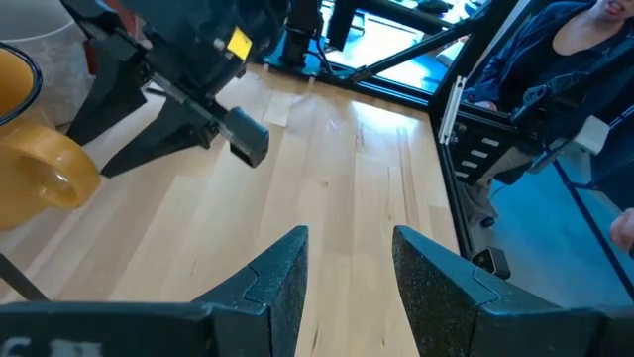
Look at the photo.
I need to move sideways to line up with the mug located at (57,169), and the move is 7.0 inches to the left.
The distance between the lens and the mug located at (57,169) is 8.0 inches.
